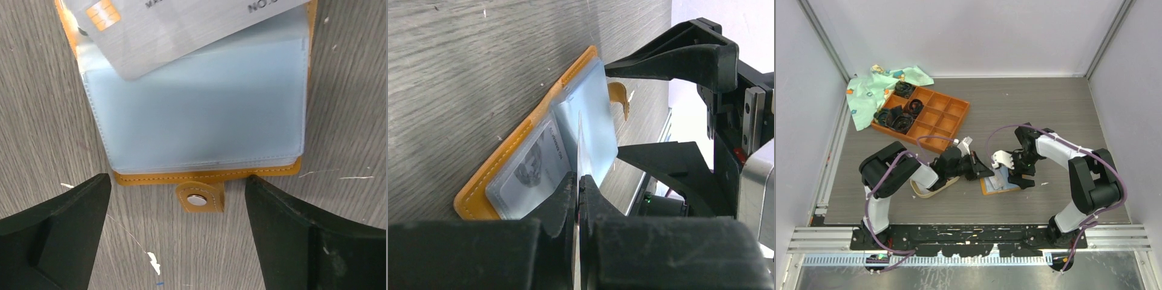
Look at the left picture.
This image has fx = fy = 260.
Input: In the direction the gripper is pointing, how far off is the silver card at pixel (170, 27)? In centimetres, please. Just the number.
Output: 1.3
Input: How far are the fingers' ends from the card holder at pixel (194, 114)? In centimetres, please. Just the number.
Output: 4.8
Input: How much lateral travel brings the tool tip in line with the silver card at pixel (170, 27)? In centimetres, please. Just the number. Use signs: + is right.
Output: -0.1
